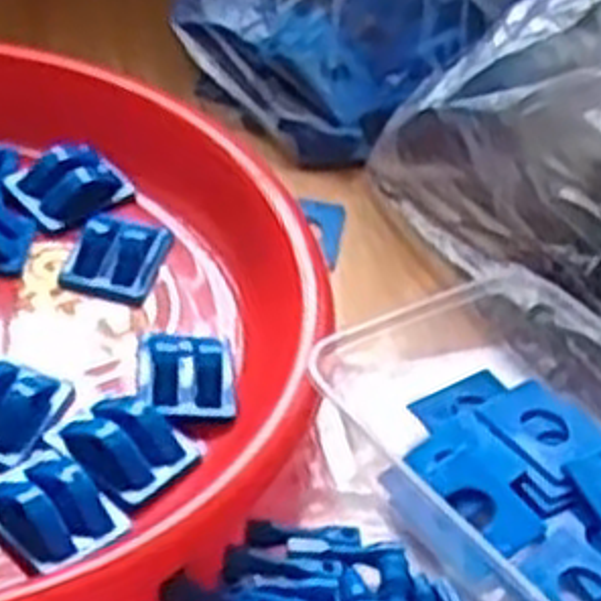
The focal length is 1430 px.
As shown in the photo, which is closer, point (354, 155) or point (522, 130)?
point (522, 130)

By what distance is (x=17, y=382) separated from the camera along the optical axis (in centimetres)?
48.2

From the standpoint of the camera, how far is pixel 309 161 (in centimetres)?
62.8

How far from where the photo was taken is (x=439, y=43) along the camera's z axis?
23.99 inches

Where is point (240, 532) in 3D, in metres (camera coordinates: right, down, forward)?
(-0.019, 0.074, 0.454)

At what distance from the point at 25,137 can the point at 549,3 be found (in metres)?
0.22

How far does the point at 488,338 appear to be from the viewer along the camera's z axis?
54.3cm

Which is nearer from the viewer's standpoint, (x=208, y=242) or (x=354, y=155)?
(x=208, y=242)

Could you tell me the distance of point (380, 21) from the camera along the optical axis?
2.030 feet

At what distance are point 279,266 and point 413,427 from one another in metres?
0.08

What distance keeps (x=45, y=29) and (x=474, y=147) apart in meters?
0.24

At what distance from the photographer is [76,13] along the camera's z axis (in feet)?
2.31

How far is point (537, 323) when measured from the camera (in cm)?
53.2

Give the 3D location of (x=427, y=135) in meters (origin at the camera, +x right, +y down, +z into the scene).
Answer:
(0.051, -0.067, 0.576)

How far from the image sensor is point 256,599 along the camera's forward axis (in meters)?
0.43

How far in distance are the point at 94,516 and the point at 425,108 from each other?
22.1 cm

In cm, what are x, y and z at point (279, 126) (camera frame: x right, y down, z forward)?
(-0.9, -7.7, 62.8)

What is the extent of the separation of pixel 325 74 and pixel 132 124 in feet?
0.30

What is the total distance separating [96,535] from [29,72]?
22.3cm

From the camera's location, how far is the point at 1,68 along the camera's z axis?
590 millimetres
